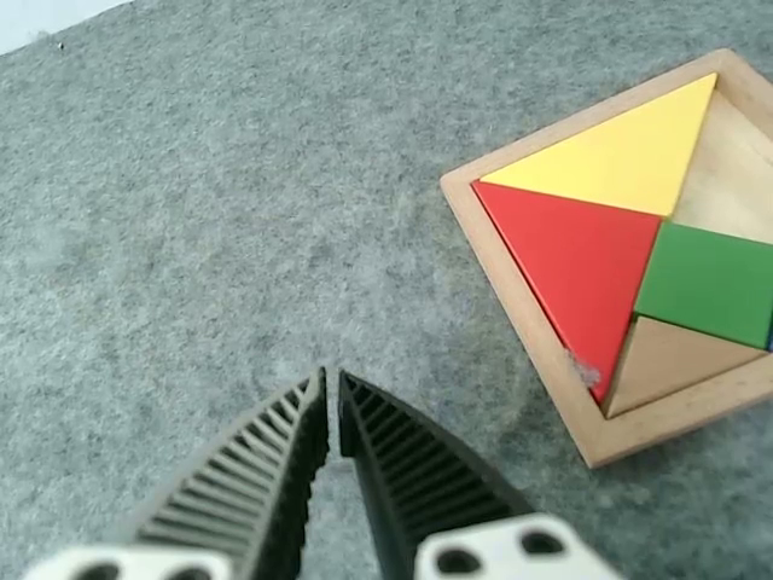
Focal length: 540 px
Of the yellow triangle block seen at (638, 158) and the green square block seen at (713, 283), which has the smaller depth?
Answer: When the yellow triangle block seen at (638, 158) and the green square block seen at (713, 283) are compared by distance to the camera, the closer is the green square block.
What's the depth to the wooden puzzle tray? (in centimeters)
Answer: The wooden puzzle tray sits 18 centimetres from the camera.
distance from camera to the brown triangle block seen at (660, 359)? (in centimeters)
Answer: The distance from the camera to the brown triangle block seen at (660, 359) is 16 centimetres.
